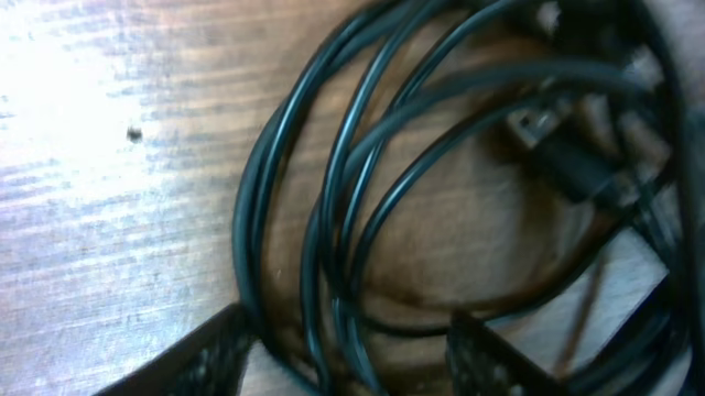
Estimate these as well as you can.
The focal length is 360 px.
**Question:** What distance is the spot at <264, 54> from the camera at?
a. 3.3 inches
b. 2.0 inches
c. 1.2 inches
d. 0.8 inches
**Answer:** a

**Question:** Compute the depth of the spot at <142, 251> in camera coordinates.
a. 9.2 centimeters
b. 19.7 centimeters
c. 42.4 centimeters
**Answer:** a

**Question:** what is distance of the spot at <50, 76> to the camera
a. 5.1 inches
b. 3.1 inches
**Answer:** b

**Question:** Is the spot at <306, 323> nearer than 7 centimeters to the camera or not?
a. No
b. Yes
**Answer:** a

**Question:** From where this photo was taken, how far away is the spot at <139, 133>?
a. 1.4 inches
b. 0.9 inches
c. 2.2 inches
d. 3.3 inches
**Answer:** d

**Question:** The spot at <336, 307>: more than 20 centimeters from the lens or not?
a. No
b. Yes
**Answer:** a

